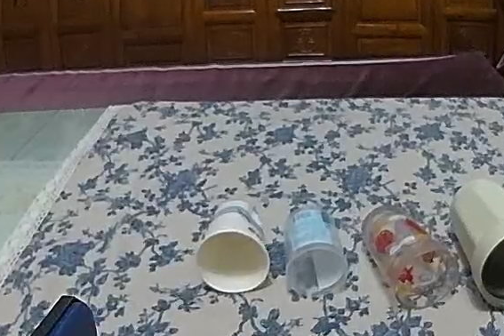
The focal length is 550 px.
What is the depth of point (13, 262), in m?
0.546
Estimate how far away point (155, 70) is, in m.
1.520
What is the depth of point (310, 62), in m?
1.538
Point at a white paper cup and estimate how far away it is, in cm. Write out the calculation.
Position in the image: (230, 247)
Opposite edges: (196, 254), (263, 240)
Span in pixels = √((263 - 196)² + (254 - 240)²) = 68 px
Real span ≈ 6.6 cm
Depth = focal length × real span / span in pixels = 550 × 6.6 / 68 = 53.4 cm
